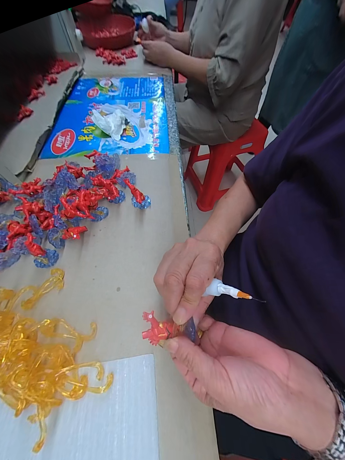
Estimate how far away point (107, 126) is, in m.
0.41
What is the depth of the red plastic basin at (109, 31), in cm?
77.9
